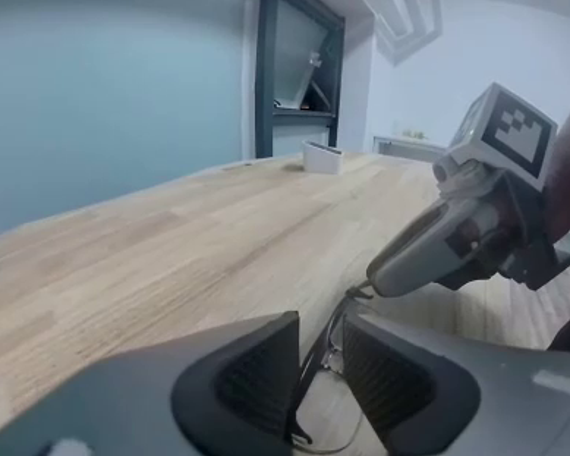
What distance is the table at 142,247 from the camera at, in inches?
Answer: About 11.5 inches.
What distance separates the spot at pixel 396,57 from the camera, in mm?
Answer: About 1988 millimeters.
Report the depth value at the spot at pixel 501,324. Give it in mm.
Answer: About 153 millimeters.
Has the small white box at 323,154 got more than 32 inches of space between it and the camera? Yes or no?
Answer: No.
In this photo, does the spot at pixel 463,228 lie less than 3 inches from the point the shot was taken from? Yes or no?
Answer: No.
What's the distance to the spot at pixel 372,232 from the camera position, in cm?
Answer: About 33.1 centimeters.
